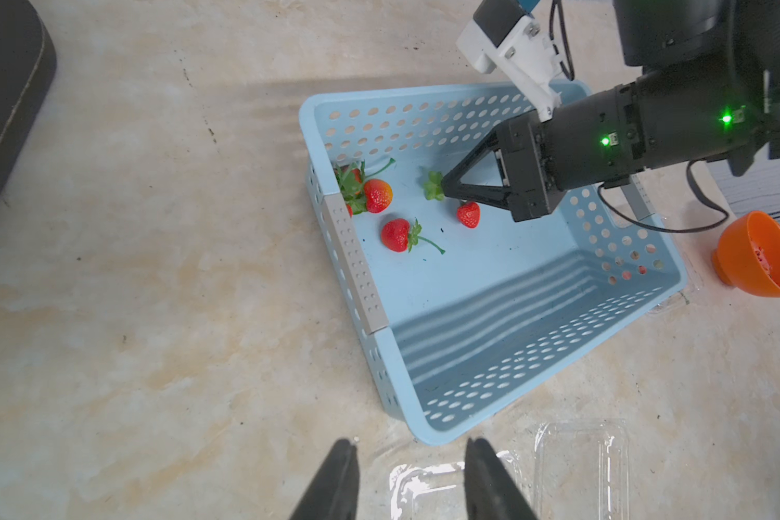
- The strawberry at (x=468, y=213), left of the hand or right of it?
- right
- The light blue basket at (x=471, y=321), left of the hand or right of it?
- right
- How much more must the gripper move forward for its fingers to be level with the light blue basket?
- about 17.8 centimeters
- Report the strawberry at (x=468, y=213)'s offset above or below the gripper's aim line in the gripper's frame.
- 3.2 centimeters down
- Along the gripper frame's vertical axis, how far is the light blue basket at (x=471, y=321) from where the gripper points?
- 10.3 centimeters down
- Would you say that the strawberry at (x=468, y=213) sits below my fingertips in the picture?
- no
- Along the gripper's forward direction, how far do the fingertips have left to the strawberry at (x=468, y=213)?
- about 23.4 centimeters
